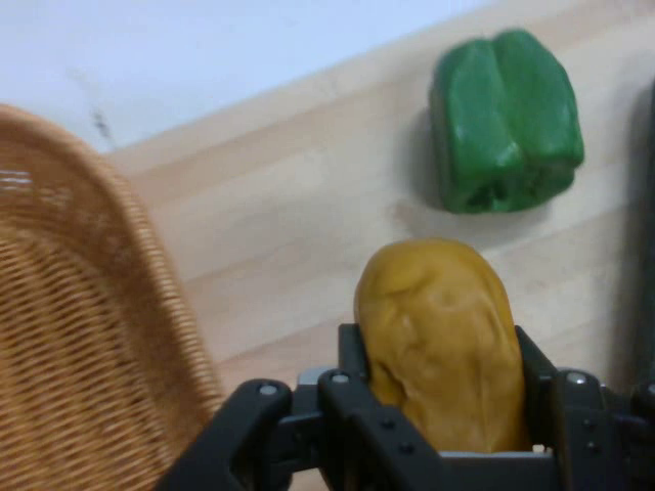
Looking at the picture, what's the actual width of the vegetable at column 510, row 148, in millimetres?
67 mm
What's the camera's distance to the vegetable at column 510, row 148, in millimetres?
282 mm
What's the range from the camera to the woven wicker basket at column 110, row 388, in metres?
0.318 m
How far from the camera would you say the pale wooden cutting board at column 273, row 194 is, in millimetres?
349 mm
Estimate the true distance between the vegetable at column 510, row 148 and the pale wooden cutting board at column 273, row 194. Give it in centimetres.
13.3 cm
